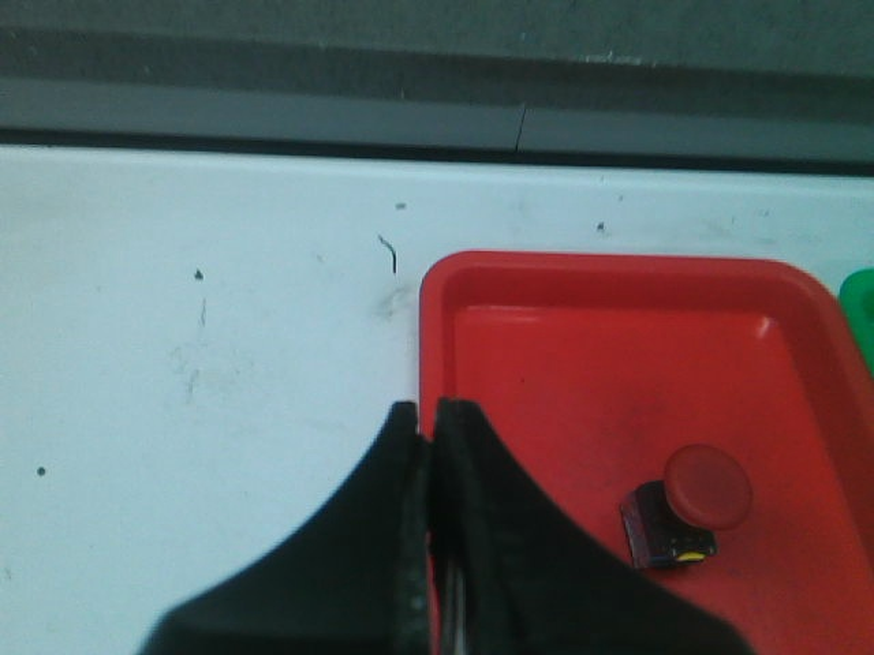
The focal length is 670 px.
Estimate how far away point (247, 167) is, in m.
0.502
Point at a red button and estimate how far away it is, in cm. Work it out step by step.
Position in the image: (688, 502)
Opposite edges: (698, 527), (718, 449)
Apparent span = √((718 − 698)² + (527 − 449)²) = 81 px
Physical span ≈ 3.7 cm
Depth = focal length × physical span ÷ apparent span = 670 × 3.7 ÷ 81 = 30.6 cm
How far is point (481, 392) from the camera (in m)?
0.399
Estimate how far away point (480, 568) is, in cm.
7.5
